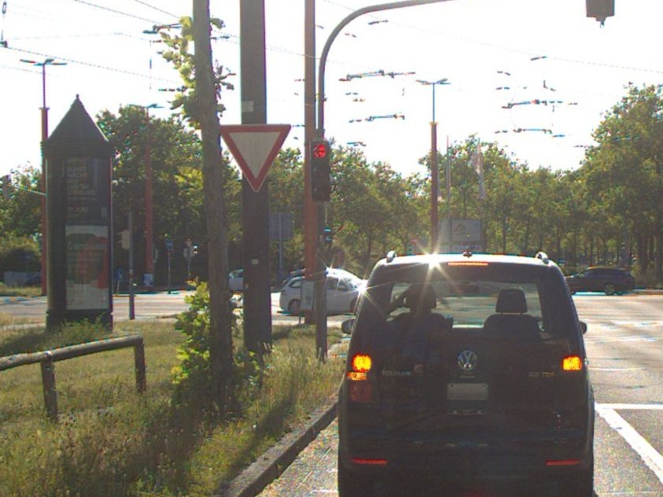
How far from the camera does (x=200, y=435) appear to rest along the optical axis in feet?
33.9

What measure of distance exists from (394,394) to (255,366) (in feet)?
16.3

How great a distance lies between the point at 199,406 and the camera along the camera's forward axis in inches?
446

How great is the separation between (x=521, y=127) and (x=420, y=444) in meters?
29.3

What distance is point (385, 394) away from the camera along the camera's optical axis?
8.05 metres

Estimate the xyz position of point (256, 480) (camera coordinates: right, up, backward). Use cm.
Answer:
(-50, -149, -866)

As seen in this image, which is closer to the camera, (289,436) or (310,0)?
(289,436)

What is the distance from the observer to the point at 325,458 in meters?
10.6

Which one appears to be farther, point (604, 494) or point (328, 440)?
point (328, 440)

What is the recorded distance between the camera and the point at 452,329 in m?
9.80

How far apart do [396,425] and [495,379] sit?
2.23 feet

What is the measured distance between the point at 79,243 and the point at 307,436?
20479 millimetres

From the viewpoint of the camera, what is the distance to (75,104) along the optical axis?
31335 millimetres

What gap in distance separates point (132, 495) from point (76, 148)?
2376cm

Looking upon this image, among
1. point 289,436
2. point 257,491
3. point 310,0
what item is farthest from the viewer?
point 310,0

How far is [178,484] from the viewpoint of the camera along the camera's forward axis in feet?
26.9

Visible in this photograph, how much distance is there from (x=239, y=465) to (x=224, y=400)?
287 centimetres

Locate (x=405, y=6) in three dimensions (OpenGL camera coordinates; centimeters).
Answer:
(103, 322, -1775)

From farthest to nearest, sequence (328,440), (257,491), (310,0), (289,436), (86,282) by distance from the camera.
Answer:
(310,0) > (86,282) > (328,440) > (289,436) > (257,491)

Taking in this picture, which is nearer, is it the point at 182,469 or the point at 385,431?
the point at 385,431

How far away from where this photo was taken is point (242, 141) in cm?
1464

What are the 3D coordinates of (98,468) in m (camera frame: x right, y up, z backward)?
(-1.48, -1.34, -8.35)

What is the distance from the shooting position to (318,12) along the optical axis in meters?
40.6
